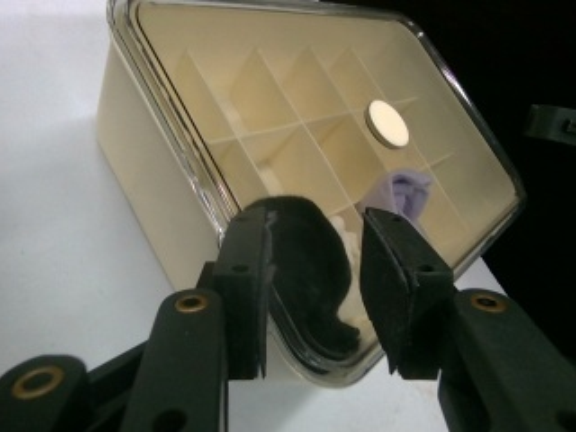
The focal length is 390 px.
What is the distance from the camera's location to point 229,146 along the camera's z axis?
0.733 feet

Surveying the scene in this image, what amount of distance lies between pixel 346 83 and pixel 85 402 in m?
0.341

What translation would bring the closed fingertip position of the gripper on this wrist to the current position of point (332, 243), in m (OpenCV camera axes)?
(0.014, 0.006, 0.073)

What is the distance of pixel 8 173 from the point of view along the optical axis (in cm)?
18.9

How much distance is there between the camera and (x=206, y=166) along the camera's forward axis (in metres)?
0.157

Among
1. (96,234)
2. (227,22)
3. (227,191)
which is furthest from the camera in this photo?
(227,22)

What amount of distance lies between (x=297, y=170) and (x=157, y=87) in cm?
12.8

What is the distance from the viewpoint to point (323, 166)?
0.255 m

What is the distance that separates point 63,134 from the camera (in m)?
0.213

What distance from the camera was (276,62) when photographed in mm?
297

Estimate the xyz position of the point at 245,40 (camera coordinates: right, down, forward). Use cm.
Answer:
(-2.8, -11.4, 25.2)

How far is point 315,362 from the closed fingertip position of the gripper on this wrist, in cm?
6.2

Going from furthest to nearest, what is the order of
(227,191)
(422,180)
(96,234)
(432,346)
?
(422,180) → (96,234) → (227,191) → (432,346)

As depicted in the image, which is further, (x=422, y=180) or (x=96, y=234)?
(x=422, y=180)

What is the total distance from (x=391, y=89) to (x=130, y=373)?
37.1cm

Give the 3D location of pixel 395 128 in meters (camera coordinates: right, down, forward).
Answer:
(0.068, -0.056, 0.251)

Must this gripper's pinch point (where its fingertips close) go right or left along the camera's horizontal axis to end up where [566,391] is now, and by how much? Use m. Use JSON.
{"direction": "right", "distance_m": 0.029}

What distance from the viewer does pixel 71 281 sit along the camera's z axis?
0.610ft

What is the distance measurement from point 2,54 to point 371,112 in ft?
0.700

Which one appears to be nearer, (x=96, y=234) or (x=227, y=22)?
(x=96, y=234)

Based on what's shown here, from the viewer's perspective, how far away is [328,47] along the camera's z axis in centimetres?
32.3

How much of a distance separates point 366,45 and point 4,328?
34.5 cm

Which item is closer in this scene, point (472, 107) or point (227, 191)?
point (227, 191)

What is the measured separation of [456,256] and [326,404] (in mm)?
122

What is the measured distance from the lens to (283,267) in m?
0.166

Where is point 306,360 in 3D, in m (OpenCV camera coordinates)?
(0.007, 0.055, 0.149)

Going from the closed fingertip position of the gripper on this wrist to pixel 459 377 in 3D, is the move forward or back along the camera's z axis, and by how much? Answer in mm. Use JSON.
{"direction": "back", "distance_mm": 44}
